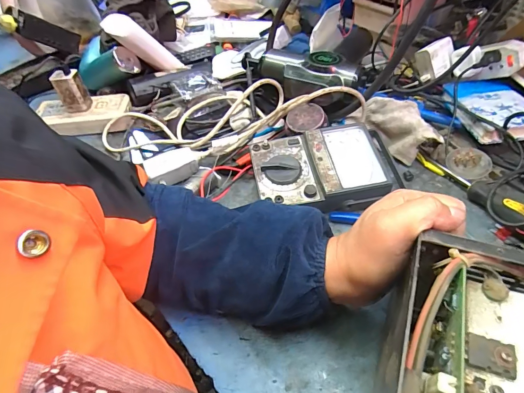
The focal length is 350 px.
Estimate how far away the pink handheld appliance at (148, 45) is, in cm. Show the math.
Edges: (106, 16), (178, 69)
Actual size ≈ 14.9 cm
Size in the image = √((178 − 106)² + (69 − 16)²) = 89 px
Depth = focal length × actual size / size in the image = 350 × 14.9 / 89 = 58.6 cm
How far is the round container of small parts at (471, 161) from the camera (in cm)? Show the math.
Edges: (445, 163), (492, 163)
Actual size ≈ 6.4 cm
Size in the image = 492 − 445 = 47 px
Depth = focal length × actual size / size in the image = 350 × 6.4 / 47 = 47.7 cm
